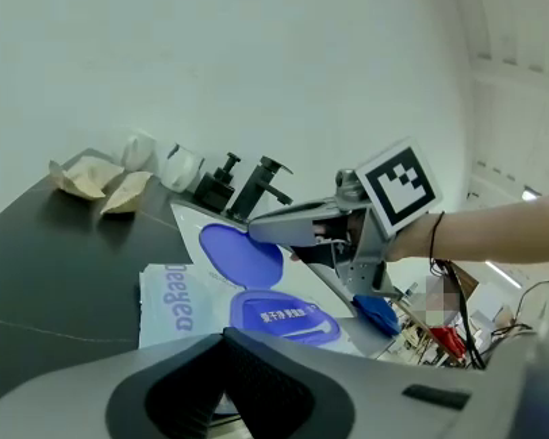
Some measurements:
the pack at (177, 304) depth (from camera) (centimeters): 10
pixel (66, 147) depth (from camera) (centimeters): 27
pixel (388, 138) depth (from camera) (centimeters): 87
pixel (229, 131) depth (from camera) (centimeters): 47
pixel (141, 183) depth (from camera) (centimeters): 25
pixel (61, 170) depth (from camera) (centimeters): 12
